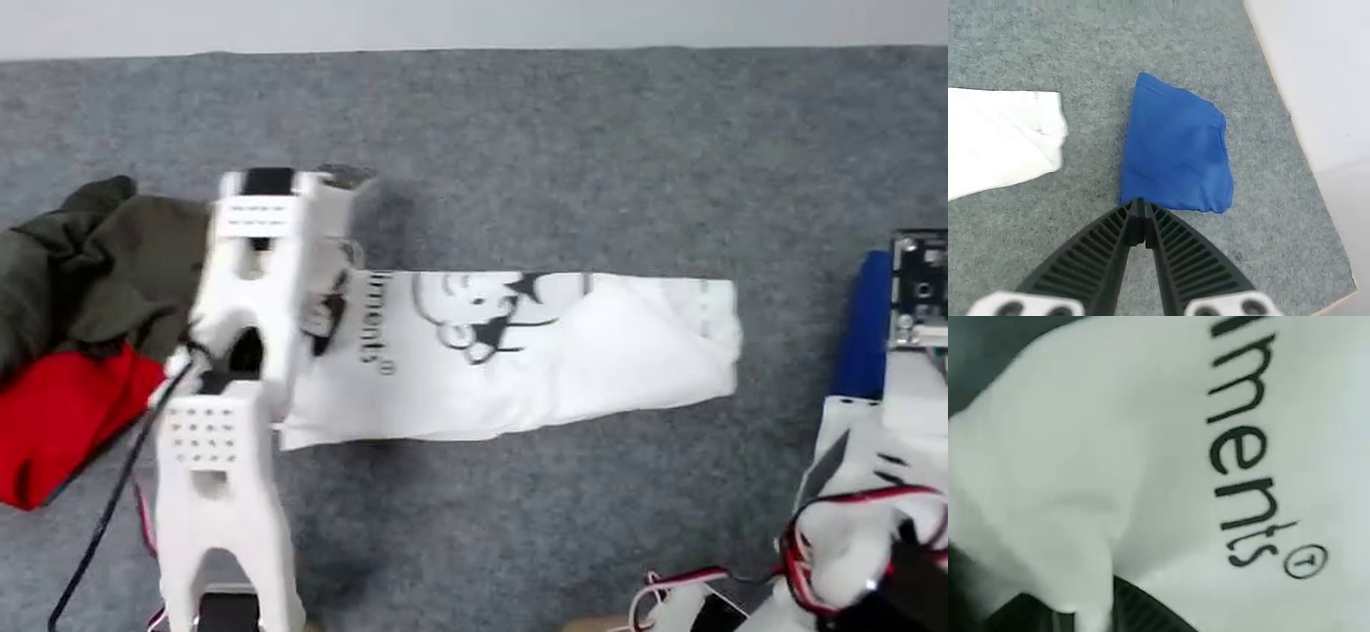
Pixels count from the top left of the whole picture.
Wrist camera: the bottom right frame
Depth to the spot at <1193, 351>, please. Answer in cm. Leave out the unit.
12
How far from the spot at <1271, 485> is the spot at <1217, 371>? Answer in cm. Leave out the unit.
4
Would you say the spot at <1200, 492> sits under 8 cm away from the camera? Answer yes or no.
No
